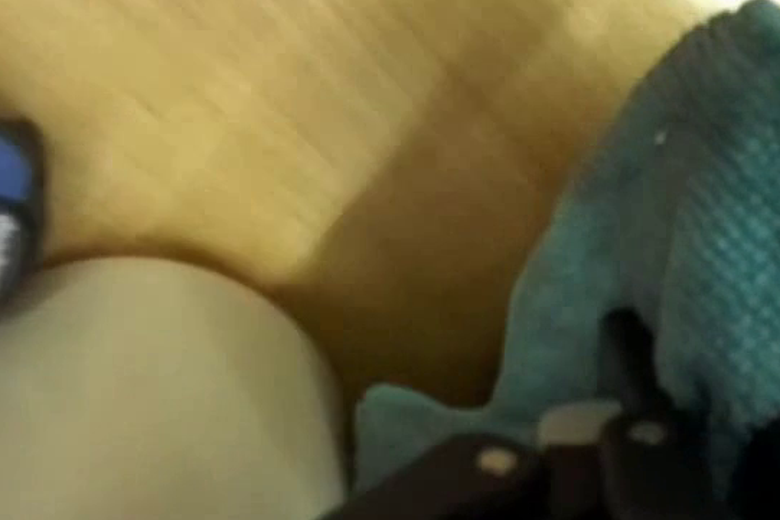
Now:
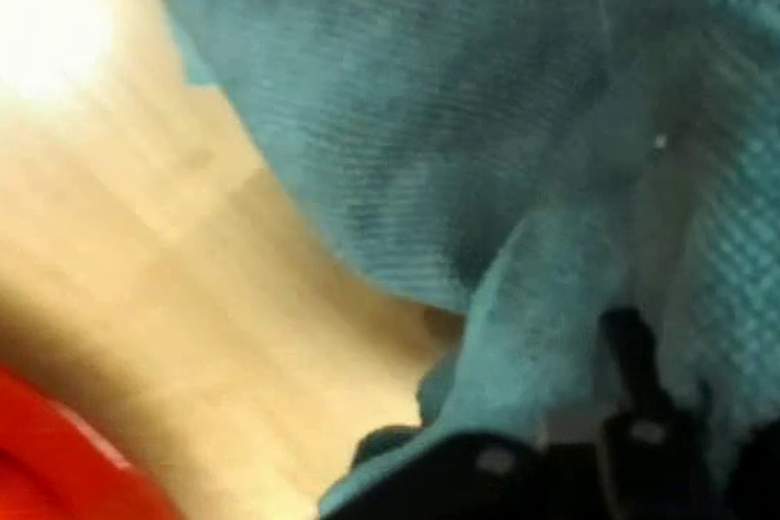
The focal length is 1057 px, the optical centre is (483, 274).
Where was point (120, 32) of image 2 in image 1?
hidden
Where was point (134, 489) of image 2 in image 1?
out of view
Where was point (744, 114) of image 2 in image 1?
moved
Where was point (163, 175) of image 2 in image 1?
out of view
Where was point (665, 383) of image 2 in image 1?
on the gripper
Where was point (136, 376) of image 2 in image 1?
out of view
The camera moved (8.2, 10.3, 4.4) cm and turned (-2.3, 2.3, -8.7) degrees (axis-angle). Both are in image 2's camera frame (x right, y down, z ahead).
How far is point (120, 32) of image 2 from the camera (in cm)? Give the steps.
Match in image 1: hidden, so can't triangulate
Depth by eye ~ 22.5 cm
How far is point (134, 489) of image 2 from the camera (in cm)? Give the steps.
Match in image 1: out of view, so can't triangulate
Depth by eye ~ 27.1 cm
